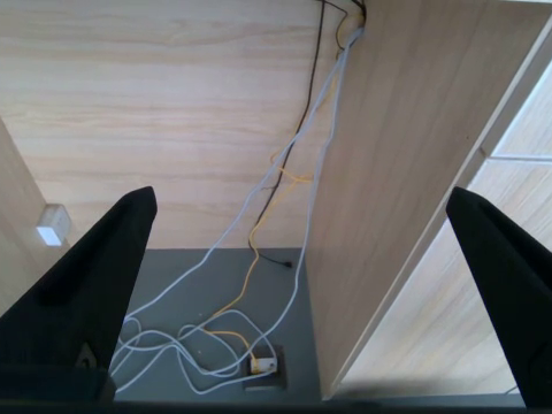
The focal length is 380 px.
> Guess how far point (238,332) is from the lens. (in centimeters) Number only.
100.9
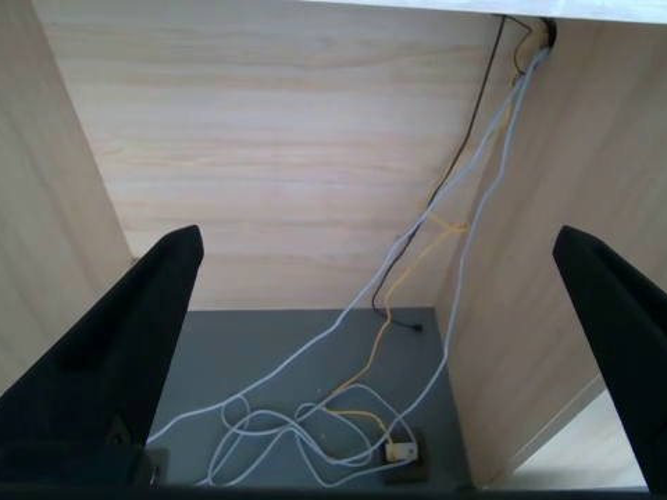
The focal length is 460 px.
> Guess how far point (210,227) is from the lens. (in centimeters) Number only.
96.5
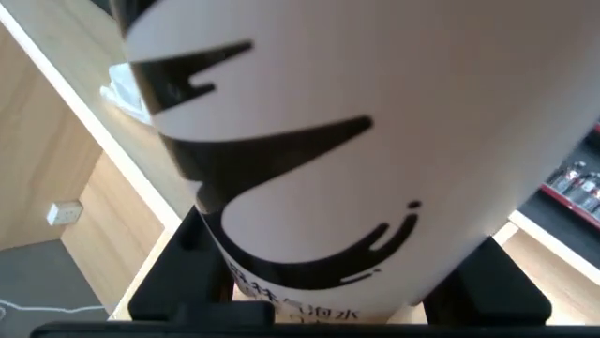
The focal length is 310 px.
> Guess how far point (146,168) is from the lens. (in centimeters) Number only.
29.1
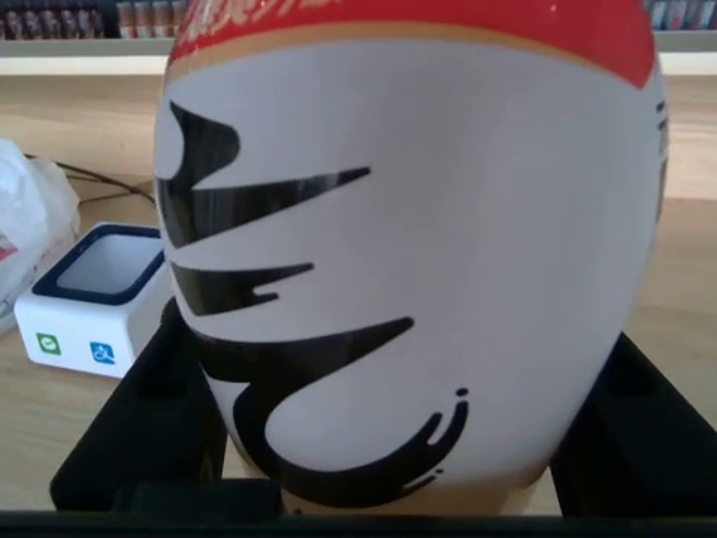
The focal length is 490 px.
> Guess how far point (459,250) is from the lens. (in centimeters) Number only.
5.9
